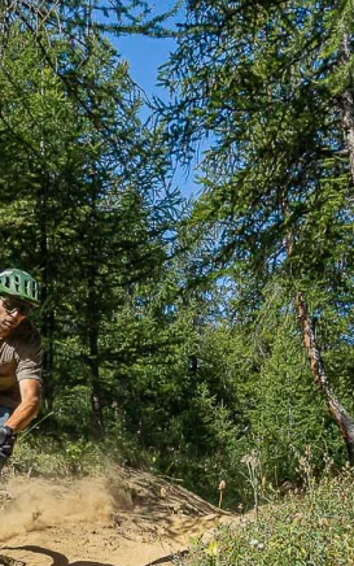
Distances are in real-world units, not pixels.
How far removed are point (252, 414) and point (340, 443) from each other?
517 centimetres

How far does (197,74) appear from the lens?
12280 millimetres

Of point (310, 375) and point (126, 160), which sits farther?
point (310, 375)

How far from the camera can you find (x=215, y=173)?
12.7 m

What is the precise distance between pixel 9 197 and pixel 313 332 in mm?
6660

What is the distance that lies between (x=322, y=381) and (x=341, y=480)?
8076 mm

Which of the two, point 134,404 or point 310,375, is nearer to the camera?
point 310,375

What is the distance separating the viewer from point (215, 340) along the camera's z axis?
99.9 feet

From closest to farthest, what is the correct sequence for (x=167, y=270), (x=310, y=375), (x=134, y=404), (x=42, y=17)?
(x=42, y=17), (x=167, y=270), (x=310, y=375), (x=134, y=404)

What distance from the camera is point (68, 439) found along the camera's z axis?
11.6 m

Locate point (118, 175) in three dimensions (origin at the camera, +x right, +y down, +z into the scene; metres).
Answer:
(-1.02, -1.83, 14.42)

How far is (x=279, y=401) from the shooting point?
24472 mm

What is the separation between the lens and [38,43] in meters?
11.0

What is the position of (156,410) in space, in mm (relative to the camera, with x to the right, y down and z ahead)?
(-799, 4920, 30020)

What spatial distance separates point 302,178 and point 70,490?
6064mm

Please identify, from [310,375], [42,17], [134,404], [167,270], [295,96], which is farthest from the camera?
[134,404]

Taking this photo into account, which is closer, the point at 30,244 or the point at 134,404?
the point at 30,244

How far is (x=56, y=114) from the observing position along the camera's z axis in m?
16.8

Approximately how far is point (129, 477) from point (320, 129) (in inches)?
235

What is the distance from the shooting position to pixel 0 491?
9.12 metres

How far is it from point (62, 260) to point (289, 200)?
18.2 ft

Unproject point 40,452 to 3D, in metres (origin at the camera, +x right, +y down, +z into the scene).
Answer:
(-1.83, 2.27, 10.44)

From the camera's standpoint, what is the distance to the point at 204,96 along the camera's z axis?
1247 centimetres
